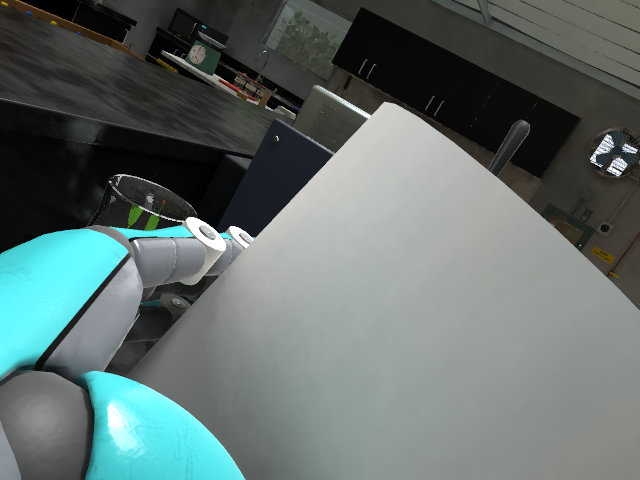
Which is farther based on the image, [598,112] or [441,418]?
[598,112]

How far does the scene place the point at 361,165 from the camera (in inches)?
3.75

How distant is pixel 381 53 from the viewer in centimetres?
549.7

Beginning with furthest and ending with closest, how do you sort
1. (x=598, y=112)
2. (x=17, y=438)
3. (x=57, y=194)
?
1. (x=598, y=112)
2. (x=57, y=194)
3. (x=17, y=438)

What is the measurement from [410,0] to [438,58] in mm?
871

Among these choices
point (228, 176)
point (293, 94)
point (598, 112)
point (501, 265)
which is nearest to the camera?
point (501, 265)

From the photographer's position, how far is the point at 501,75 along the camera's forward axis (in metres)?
5.374

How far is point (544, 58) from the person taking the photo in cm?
521.9

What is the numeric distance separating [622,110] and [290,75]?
3.394 m

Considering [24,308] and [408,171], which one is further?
[408,171]

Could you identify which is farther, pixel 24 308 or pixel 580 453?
pixel 580 453

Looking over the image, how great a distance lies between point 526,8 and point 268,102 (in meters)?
2.552

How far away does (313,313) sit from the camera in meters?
0.087

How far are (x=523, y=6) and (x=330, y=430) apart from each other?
5.160 m

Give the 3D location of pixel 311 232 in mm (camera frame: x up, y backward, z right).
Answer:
(1, -94, -1)

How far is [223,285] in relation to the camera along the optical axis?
0.348 ft

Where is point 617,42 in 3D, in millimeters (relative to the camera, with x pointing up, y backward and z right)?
(1473, -4114, 2219)

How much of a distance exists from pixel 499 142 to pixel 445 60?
0.947 metres

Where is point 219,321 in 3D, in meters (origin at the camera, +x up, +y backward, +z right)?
(-0.015, -0.099, -0.018)

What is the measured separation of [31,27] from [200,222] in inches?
29.63

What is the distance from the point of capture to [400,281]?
0.082 m

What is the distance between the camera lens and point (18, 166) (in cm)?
44.9

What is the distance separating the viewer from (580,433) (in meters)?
0.081
